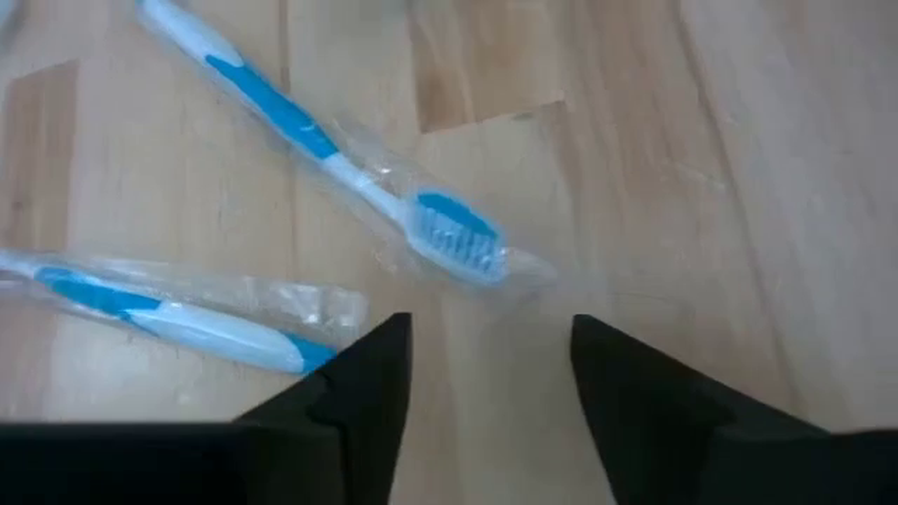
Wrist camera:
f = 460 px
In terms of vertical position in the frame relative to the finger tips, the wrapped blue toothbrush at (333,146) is further up.
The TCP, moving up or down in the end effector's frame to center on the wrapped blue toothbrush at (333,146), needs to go 0.037 m up.
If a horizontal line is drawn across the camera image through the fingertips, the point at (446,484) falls below it.
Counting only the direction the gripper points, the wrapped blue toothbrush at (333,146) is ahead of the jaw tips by 0.050 m.
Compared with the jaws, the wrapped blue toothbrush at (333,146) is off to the left.
